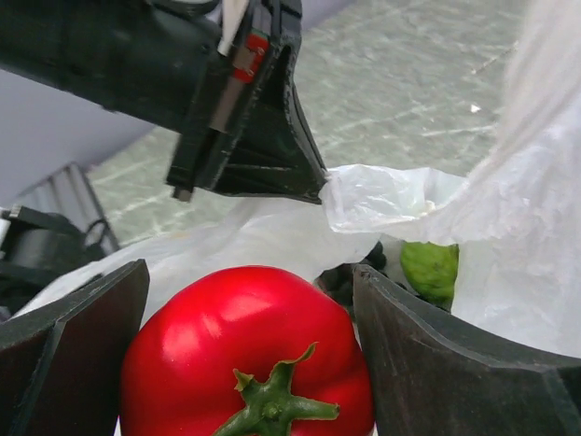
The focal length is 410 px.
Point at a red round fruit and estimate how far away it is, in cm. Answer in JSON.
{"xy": [248, 359], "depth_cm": 9.7}
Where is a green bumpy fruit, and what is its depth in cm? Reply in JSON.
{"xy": [429, 271], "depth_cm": 31.8}
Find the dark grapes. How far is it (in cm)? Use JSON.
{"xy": [343, 282], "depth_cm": 33.7}
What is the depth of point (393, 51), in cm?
57.1
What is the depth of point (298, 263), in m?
0.285
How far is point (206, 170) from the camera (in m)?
0.212
